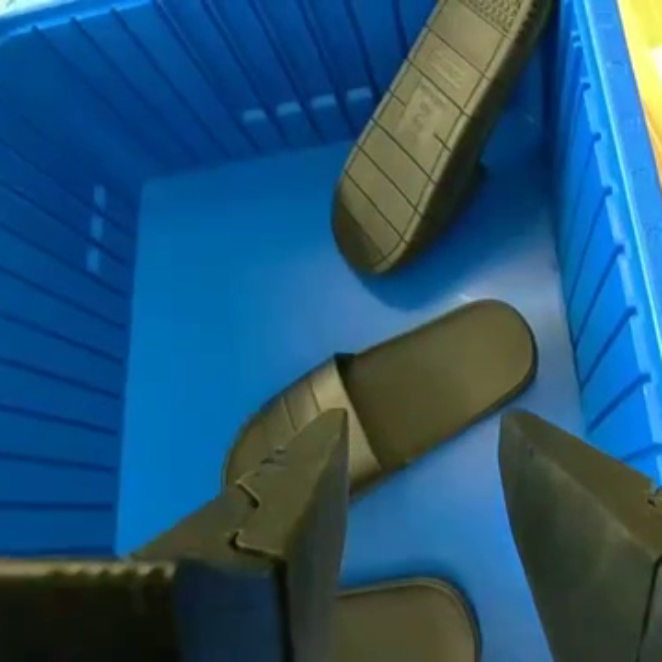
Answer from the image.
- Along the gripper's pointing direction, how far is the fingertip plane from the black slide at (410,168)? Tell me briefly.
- The approach-axis offset between the TCP and the black slide at (410,168) is 34.1 centimetres.
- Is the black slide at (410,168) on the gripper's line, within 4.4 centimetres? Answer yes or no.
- Yes.
